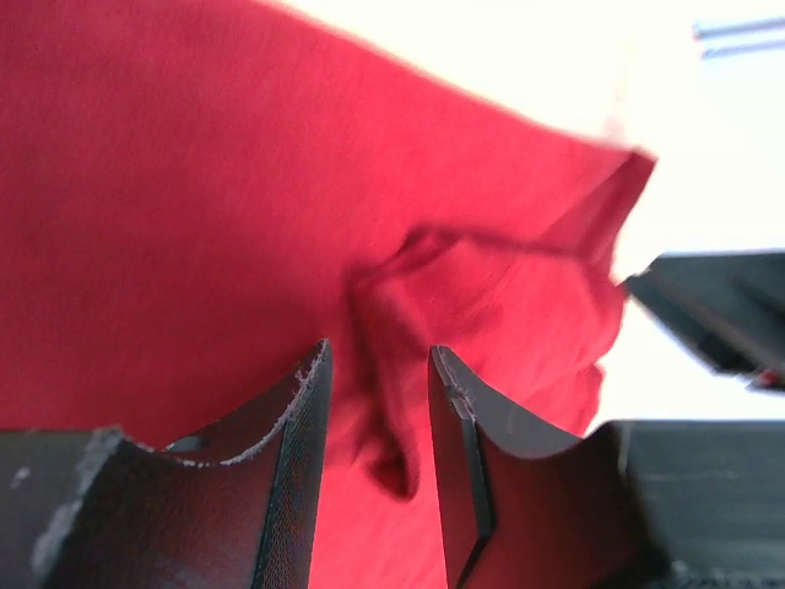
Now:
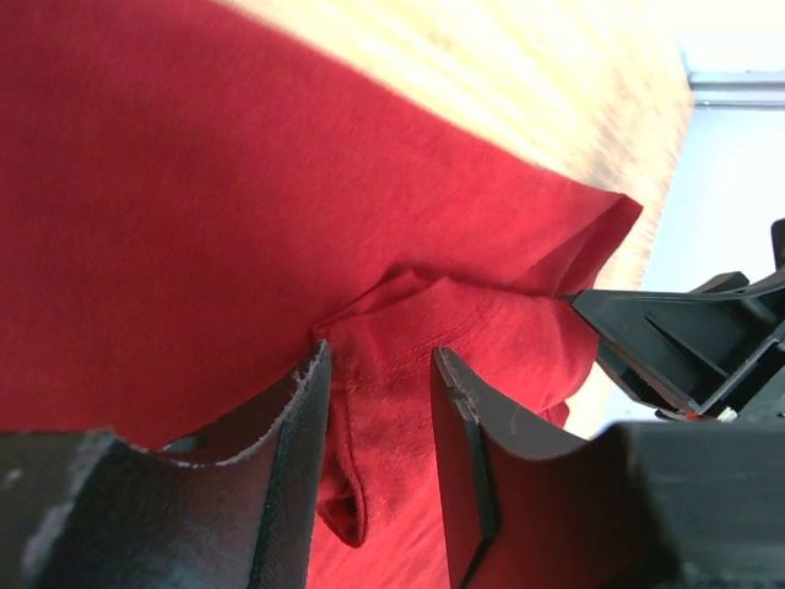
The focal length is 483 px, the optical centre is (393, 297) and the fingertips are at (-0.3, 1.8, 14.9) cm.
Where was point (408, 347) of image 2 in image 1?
[437, 309]
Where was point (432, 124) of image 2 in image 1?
[436, 88]
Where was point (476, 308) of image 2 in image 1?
[499, 268]
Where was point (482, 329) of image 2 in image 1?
[507, 287]
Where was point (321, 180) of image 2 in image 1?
[336, 149]
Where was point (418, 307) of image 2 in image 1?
[442, 267]
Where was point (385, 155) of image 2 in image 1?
[394, 120]
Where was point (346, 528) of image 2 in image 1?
[396, 486]
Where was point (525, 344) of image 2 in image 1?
[551, 300]
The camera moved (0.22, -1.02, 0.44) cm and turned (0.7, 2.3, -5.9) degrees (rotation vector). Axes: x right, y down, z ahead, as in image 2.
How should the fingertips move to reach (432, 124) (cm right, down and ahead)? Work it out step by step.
Same point in image 1: (436, 88)
Lens distortion: small
Corrected for the turn = (436, 88) rotated by (-0.7, -2.3, 5.9) degrees = (437, 100)
Parallax in y = 100 − 124 = -24 px
Pixels from centre = 100 − 297 = -197 px
Depth = (focal length × move down − pixels from centre × move ahead) ÷ parallax = (483 × (-1.02) − (-197) × 0.44) ÷ (-24) = (-492.66 − (-86.68)) ÷ (-24) = -405.98 ÷ (-24) = 16.9 cm
Right of the camera = (x − centre x) × depth ÷ focal length = (432 − 393) × 16.9 ÷ 483 = 1.4 cm
Down from the camera = (y − centre y) × depth ÷ focal length = (124 − 297) × 16.9 ÷ 483 = -6.1 cm
From the fingertips = (right, down, depth) − fingertips = (1.4, -6.1, 16.9) − (-0.3, 1.8, 14.9) = (1.7, -7.9, 2.0) cm
Between the fingers? no
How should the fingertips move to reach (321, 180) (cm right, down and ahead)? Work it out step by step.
Same point in image 1: (336, 149)
Lens distortion: small
Corrected for the turn = (336, 149) rotated by (-0.7, -2.3, 5.9) degrees = (332, 149)
Parallax in y = 149 − 180 = -31 px
Pixels from centre = 149 − 297 = -148 px
Depth = (focal length × move down − pixels from centre × move ahead) ÷ parallax = (483 × (-1.02) − (-148) × 0.44) ÷ (-31) = (-492.66 − (-65.12)) ÷ (-31) = -427.54 ÷ (-31) = 13.8 cm
Right of the camera = (x − centre x) × depth ÷ focal length = (321 − 393) × 13.8 ÷ 483 = -2.1 cm
Down from the camera = (y − centre y) × depth ÷ focal length = (180 − 297) × 13.8 ÷ 483 = -3.3 cm
From the fingertips = (right, down, depth) − fingertips = (-2.1, -3.3, 13.8) − (-0.3, 1.8, 14.9) = (-1.8, -5.1, -1.1) cm
Between the fingers? no
